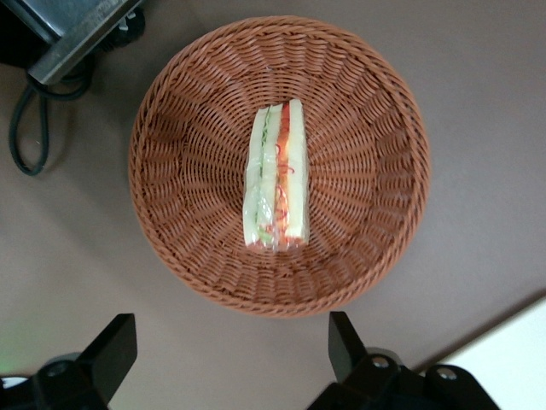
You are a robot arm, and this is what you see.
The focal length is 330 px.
If the basket at (363, 244) must end up exactly halfway across the photo, which way does it travel, right or left?
left

If claim one is that the basket at (363, 244) is narrower than the sandwich and claim two is that the basket at (363, 244) is wider than the sandwich, which is mistaken, claim two or claim one?
claim one

Which of the basket at (363, 244) or the sandwich would be the wrong answer to 'which is bigger in real life?'
the sandwich

